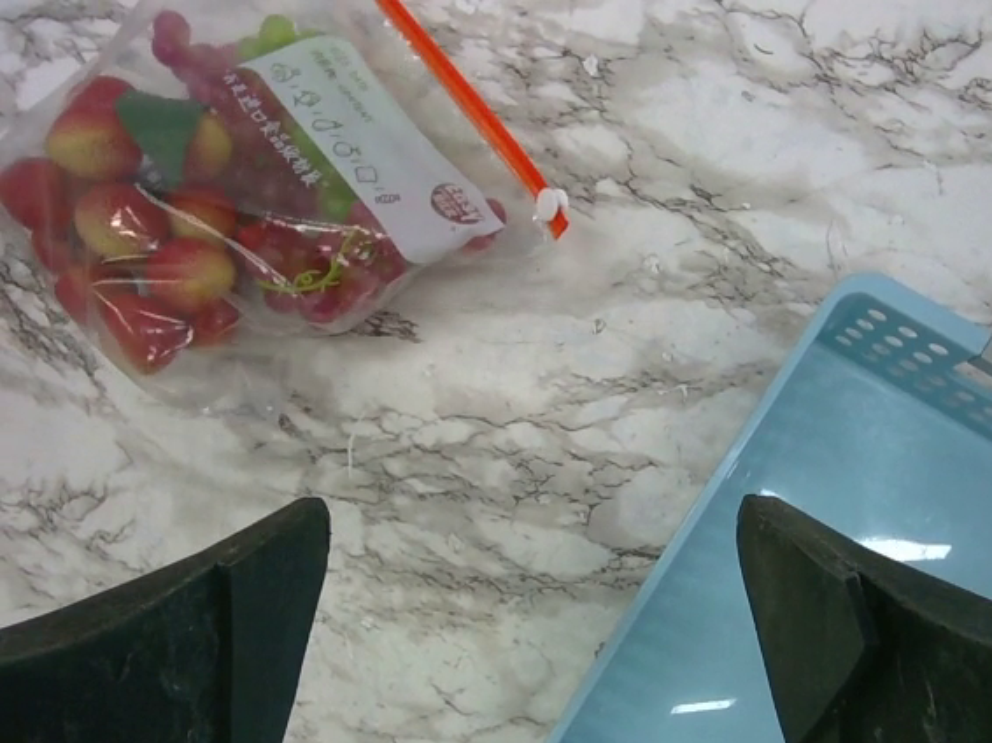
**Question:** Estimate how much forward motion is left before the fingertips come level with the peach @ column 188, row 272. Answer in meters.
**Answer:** ~0.189 meters.

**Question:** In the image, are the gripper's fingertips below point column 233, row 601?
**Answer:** Nope.

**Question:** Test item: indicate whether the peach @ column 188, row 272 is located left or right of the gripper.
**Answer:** Left.

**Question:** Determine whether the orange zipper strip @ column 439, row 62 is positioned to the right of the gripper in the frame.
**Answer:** Nope.

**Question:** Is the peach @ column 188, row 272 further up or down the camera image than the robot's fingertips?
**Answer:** Up.

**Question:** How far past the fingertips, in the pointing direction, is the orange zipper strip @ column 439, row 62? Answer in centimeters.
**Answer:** ~29.3 centimeters.

